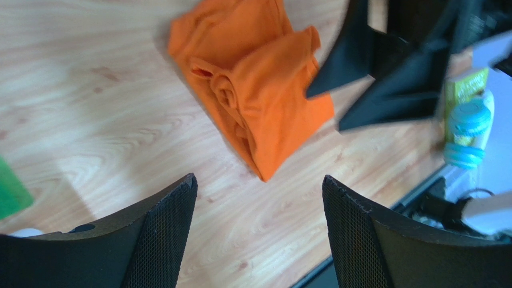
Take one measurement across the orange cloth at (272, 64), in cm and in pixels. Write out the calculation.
Actual span ≈ 17.6 cm
Edge pixels: (207, 109), (318, 34)
Span in pixels = √((318 − 207)² + (109 − 34)²) = 134 px
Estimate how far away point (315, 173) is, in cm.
47.9
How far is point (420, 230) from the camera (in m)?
0.07
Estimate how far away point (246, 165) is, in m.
0.40
